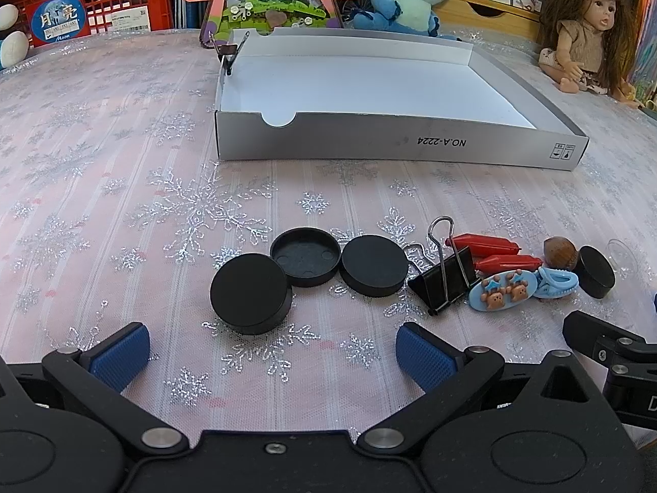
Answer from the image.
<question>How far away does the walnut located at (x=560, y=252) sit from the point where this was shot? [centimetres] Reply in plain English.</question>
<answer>From the viewpoint of this photo, the walnut located at (x=560, y=252) is 17.0 cm away.</answer>
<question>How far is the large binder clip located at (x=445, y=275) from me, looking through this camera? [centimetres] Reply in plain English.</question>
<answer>Measured from the camera, the large binder clip located at (x=445, y=275) is 16.1 cm away.</answer>
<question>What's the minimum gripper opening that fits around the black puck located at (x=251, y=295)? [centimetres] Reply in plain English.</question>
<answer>The black puck located at (x=251, y=295) is roughly 3.5 cm across.</answer>
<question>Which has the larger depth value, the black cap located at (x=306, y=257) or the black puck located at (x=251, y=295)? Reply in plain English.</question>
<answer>Of the black cap located at (x=306, y=257) and the black puck located at (x=251, y=295), the more remote from the camera is the black cap.</answer>
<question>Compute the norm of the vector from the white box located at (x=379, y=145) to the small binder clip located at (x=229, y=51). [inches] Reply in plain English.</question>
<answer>The 3D distance between the white box located at (x=379, y=145) and the small binder clip located at (x=229, y=51) comes to 6.7 in.</answer>
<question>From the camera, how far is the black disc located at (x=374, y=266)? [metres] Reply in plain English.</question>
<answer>The camera sees the black disc located at (x=374, y=266) at a depth of 0.173 m.</answer>
